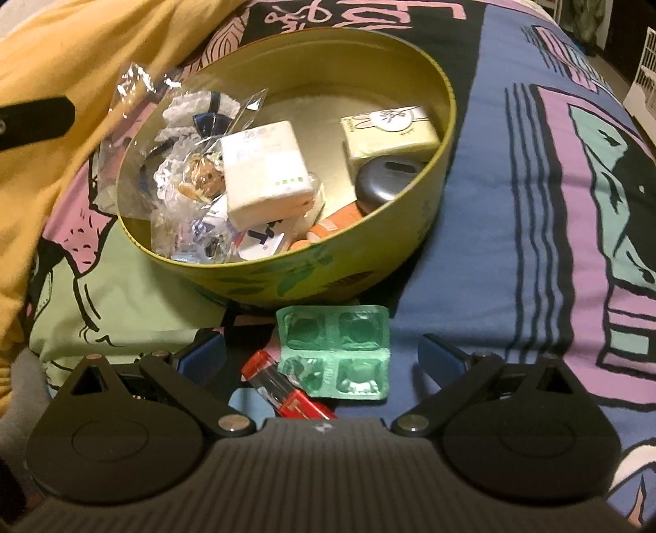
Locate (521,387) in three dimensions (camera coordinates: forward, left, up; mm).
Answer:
(61, -50, -32)

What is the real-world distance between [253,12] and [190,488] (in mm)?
788

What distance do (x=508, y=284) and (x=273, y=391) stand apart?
16.8 centimetres

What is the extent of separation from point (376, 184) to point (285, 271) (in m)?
0.10

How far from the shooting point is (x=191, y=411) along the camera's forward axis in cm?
5.9

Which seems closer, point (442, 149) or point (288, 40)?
point (442, 149)

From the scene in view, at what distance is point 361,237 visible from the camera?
14.7 cm

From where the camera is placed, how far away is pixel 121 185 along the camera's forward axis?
0.676 feet

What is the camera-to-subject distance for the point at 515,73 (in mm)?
266

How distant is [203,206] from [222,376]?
13.2cm

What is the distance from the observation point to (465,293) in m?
0.18

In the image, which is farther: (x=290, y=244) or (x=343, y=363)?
(x=290, y=244)

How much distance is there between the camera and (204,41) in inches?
18.82

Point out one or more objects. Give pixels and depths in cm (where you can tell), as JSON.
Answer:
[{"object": "green blister pack", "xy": [334, 353], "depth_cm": 18.6}, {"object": "round tin", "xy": [445, 123]}, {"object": "red lighter", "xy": [283, 390], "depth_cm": 17.7}, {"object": "bed", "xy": [492, 246], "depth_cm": 19.3}, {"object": "crinkled clear bag", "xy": [181, 135]}, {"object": "printed bedspread", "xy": [513, 205], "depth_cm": 20.2}]

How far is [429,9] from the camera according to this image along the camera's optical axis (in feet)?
1.27

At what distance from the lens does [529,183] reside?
205mm

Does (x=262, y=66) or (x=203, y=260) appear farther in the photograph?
(x=262, y=66)

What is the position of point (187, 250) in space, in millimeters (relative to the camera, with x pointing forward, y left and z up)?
(195, 94, 7)
